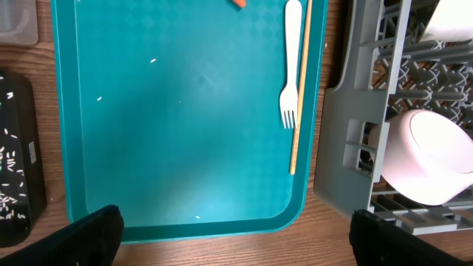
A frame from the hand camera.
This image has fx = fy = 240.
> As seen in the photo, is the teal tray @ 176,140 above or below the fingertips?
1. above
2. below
1
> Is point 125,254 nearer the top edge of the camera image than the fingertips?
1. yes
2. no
2
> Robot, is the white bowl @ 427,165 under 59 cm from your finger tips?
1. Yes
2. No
1
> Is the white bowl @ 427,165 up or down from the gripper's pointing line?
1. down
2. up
1
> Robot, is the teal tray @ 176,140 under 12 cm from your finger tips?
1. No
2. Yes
1
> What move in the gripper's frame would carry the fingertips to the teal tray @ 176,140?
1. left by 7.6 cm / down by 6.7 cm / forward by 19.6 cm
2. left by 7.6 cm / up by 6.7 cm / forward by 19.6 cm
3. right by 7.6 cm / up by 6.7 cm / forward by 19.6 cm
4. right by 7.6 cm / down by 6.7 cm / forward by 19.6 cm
1
